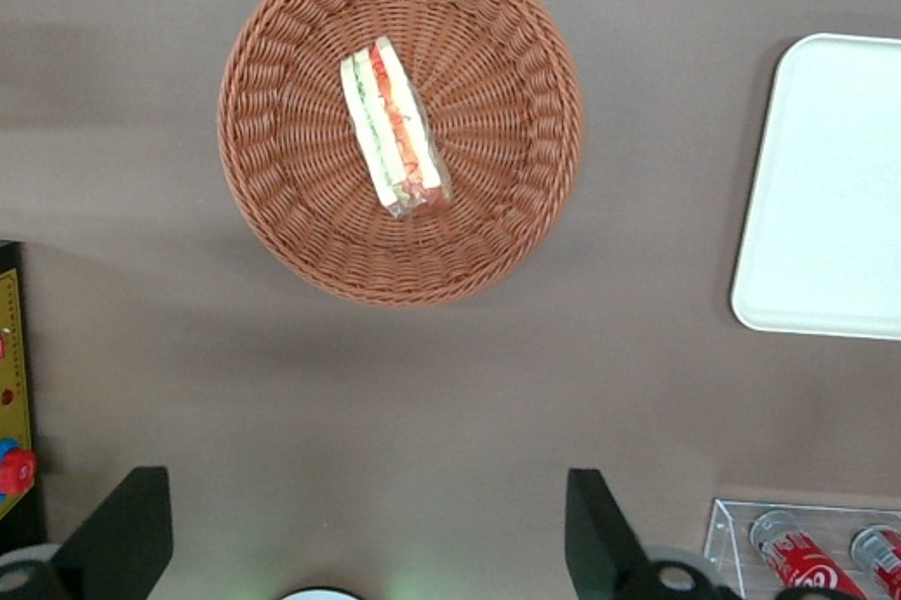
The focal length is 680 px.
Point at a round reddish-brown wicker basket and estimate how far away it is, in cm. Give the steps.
Pixel: (280, 211)
Endpoints: (218, 121), (583, 121)
Apparent span = 583 - 218 = 365 px
Actual span ≈ 29.2 cm
Depth = focal length · actual span / apparent span = 680 · 29.2 / 365 = 54.4 cm
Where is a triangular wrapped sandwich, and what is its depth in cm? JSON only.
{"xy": [390, 129], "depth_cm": 50.1}
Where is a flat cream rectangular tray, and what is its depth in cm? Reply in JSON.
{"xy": [872, 192], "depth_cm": 60.0}
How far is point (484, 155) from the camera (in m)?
0.587
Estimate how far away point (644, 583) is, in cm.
10.4
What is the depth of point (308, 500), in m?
0.697
